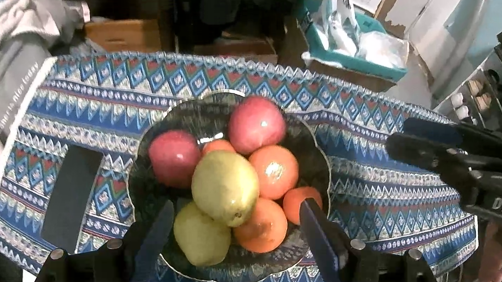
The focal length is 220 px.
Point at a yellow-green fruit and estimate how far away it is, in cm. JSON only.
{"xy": [225, 189], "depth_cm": 18.8}
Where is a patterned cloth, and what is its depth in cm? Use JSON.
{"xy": [96, 102], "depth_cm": 30.6}
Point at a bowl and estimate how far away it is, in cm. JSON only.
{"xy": [204, 118], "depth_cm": 31.2}
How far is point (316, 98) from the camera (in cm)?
33.6
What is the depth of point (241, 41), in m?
0.74
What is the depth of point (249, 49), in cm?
72.6
